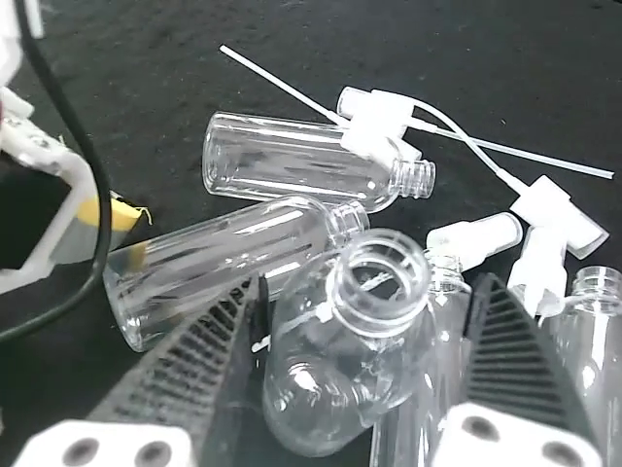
[request] Tell me how far into the scene the surface at x=412, y=60 sits, measured from the camera. Tell me briefly.
[reply] Somewhere near 306 mm.
[request] Is the surface at x=571, y=350 nearer than 70 mm to the camera or not? Return a boolean.
[reply] false
[request] What is the depth value of the surface at x=563, y=223? Tell me briefly.
[reply] Roughly 224 mm from the viewpoint.
[request] how far away is the surface at x=64, y=78 from the camera in this shot
Tell me briefly.
[reply] Estimated at 300 mm.
[request] How much more depth does the surface at x=143, y=377 have than the surface at x=466, y=448? Tell me briefly.
[reply] The surface at x=143, y=377 is 21 mm farther back.
